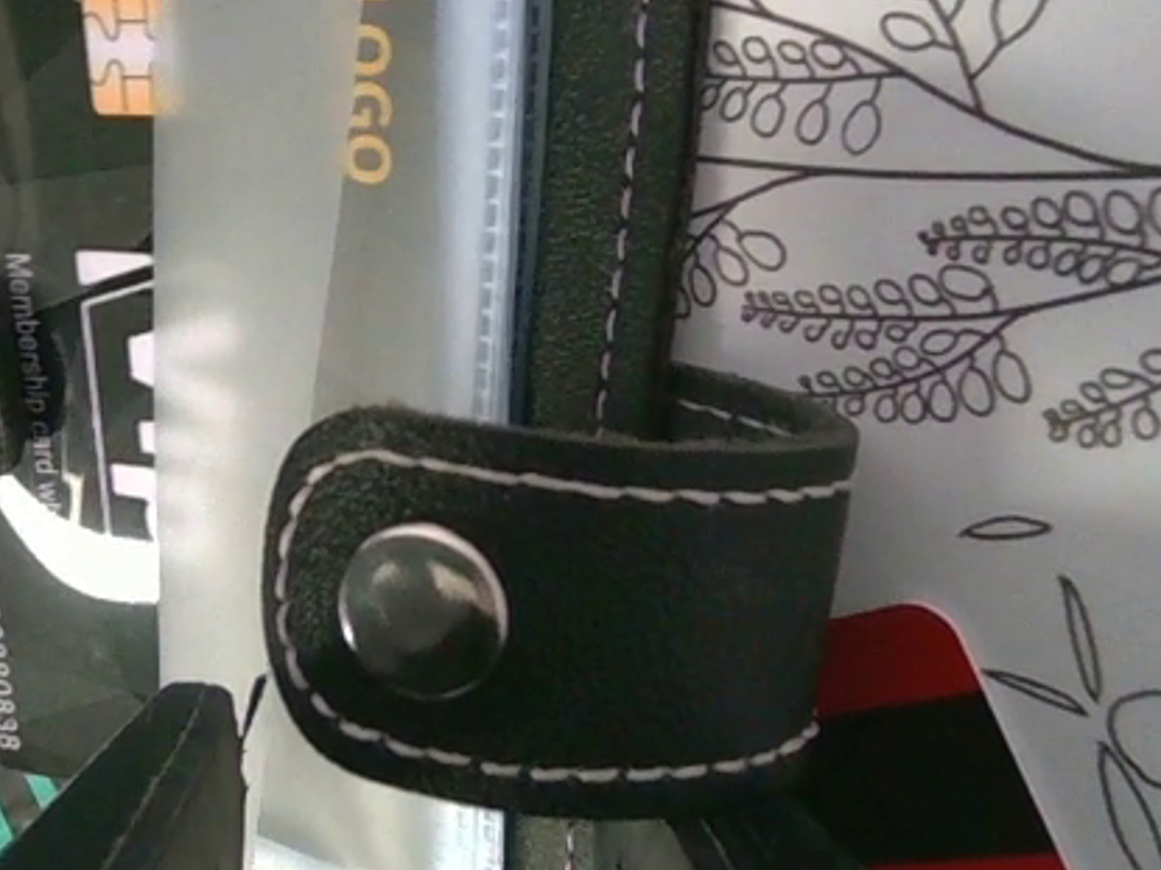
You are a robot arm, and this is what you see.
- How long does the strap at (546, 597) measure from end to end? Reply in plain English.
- The true length of the strap at (546, 597), not its pixel size, is 3.4 cm.
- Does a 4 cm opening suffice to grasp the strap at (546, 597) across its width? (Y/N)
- Y
